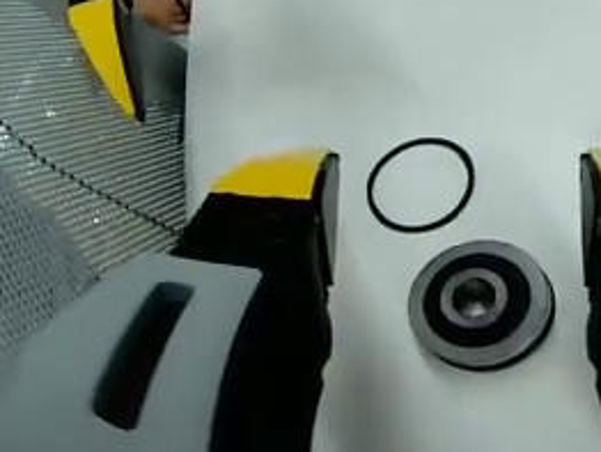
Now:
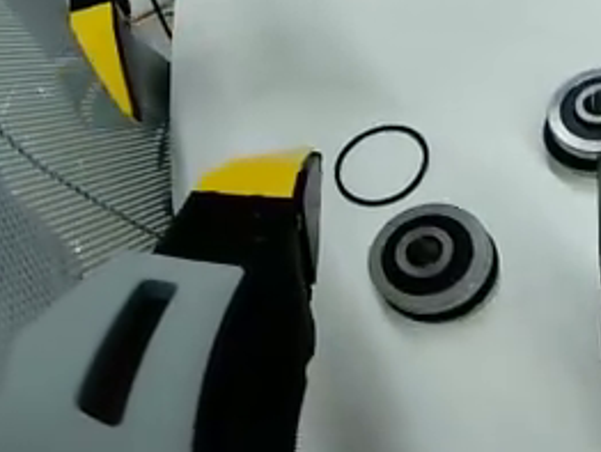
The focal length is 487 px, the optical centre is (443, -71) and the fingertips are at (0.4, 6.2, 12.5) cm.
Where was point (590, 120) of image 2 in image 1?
out of view
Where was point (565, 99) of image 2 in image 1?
out of view
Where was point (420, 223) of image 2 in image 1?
[469, 264]
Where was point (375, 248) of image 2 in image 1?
[416, 289]
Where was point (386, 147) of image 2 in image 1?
[425, 164]
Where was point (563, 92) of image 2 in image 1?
out of view
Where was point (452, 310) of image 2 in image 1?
[501, 362]
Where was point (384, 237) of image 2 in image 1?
[427, 277]
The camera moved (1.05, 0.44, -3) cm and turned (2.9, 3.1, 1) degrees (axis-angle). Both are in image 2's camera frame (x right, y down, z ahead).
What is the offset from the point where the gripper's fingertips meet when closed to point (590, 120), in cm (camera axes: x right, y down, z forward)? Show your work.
Match in image 1: out of view, so can't triangulate
Depth by eye ≈ 16.2 cm
Right of the camera ≈ 5.3 cm
Down from the camera ≈ 7.0 cm
From the fingertips = (right, down, depth) - fingertips = (5.3, 7.0, 16.2) - (0.4, 6.2, 12.5) = (4.9, 0.8, 3.7) cm
Would the fingertips close on that exact spot? no
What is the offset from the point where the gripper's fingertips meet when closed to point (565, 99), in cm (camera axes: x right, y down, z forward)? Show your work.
Match in image 1: out of view, so can't triangulate
Depth by eye ≈ 17.8 cm
Right of the camera ≈ 4.8 cm
Down from the camera ≈ 6.7 cm
From the fingertips = (right, down, depth) - fingertips = (4.8, 6.7, 17.8) - (0.4, 6.2, 12.5) = (4.4, 0.5, 5.3) cm
Would the fingertips close on that exact spot? no
